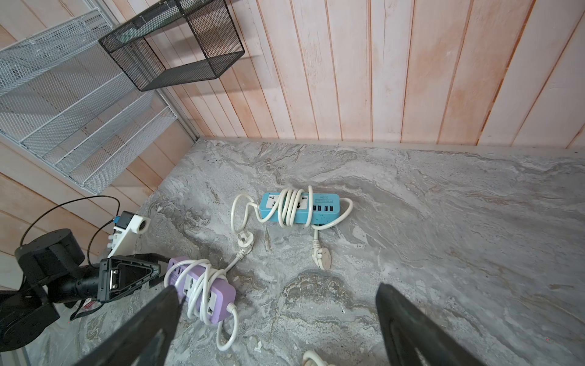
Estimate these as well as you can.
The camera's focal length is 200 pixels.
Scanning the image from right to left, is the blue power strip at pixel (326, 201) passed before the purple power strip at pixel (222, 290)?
Yes
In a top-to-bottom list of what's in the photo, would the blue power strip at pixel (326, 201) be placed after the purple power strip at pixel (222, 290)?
No
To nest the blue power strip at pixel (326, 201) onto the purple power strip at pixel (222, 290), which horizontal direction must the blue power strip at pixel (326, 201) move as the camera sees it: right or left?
Left
